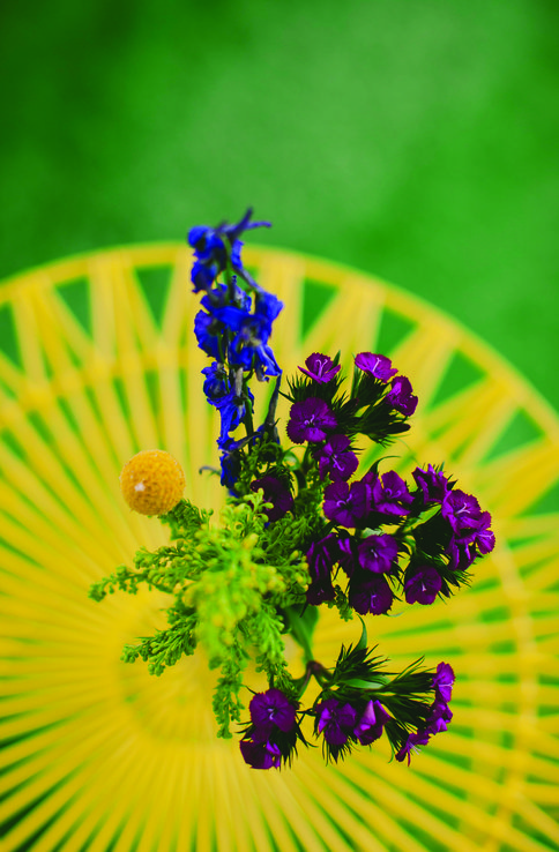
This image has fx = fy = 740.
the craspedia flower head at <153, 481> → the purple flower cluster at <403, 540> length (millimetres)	125
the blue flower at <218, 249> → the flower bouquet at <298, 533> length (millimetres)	145
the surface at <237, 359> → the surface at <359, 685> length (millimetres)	167
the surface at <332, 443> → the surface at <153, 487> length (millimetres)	91
